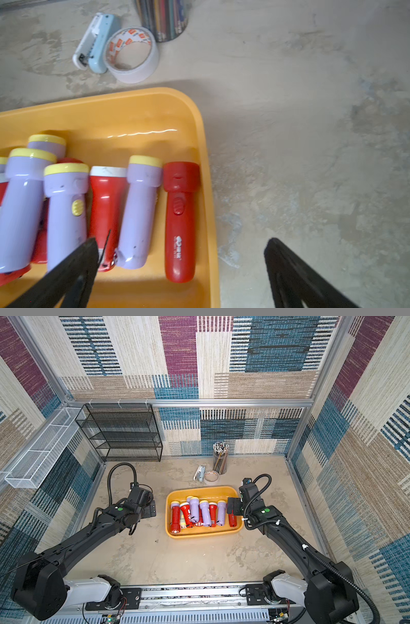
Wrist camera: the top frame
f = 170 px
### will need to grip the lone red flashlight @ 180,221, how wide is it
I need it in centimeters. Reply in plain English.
The lone red flashlight @ 180,221 is roughly 3.4 centimeters across.

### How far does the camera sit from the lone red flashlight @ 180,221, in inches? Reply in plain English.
The estimated depth of the lone red flashlight @ 180,221 from the camera is 7.6 inches.

